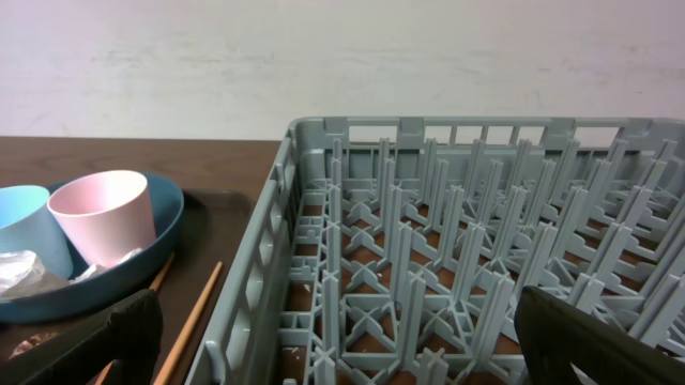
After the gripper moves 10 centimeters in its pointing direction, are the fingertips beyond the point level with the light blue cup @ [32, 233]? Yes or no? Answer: No.
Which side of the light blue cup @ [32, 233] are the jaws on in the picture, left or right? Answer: Right.
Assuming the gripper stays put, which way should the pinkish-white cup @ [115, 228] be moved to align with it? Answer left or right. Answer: Right.
